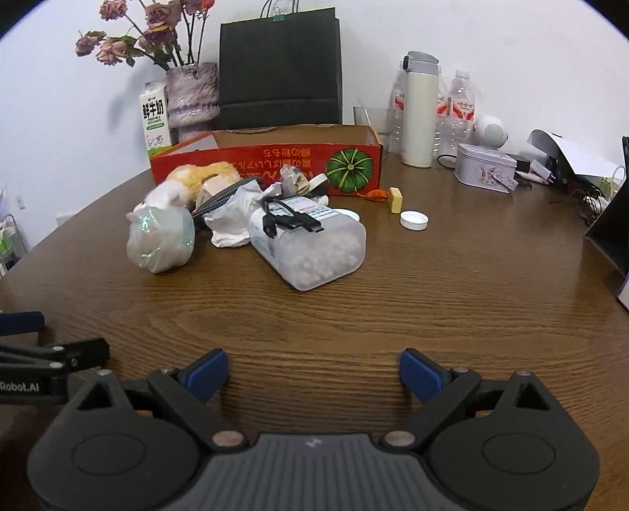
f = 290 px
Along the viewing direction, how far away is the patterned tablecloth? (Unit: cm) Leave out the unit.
Not found.
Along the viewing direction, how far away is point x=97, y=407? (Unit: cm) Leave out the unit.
6.2
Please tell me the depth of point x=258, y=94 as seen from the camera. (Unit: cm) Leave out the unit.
49.6
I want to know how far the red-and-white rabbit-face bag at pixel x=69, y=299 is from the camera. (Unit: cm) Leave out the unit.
No red-and-white rabbit-face bag visible.
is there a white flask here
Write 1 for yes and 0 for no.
1
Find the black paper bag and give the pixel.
x=279, y=67
